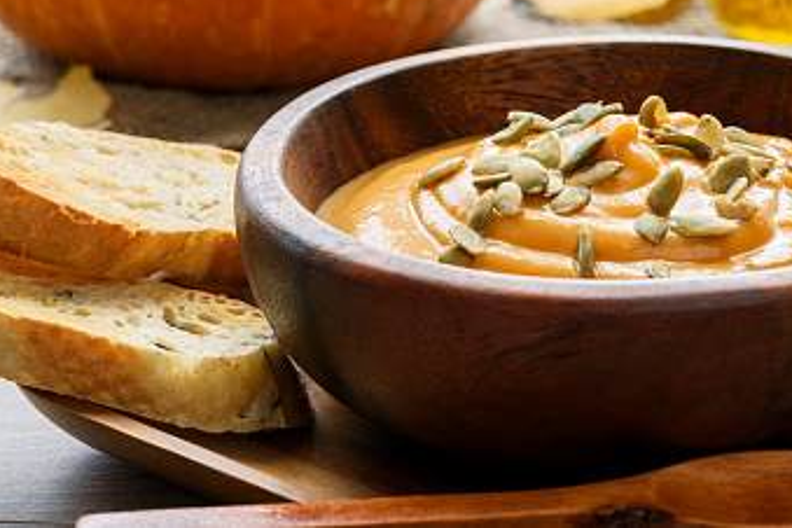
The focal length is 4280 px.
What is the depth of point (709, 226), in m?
1.241
